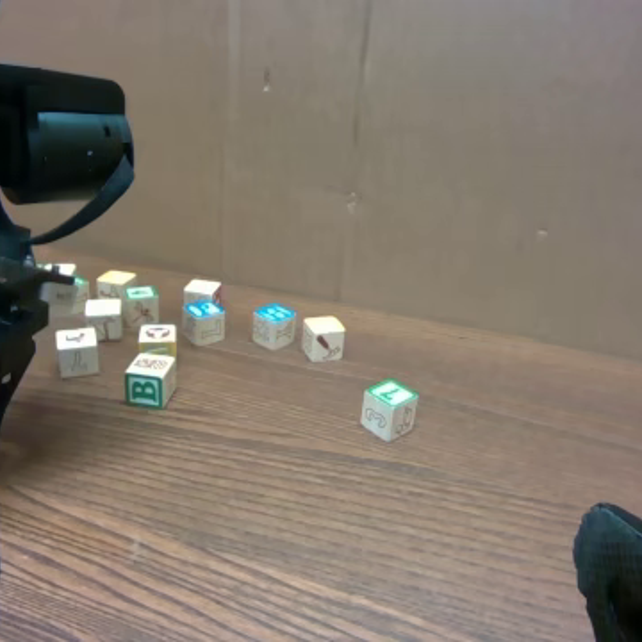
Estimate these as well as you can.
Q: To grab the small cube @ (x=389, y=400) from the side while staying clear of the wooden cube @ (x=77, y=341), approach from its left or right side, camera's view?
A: Right.
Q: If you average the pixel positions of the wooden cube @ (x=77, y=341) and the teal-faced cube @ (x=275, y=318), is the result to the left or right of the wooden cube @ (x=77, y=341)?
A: Right.
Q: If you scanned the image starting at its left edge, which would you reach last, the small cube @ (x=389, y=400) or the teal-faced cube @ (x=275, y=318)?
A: The small cube.
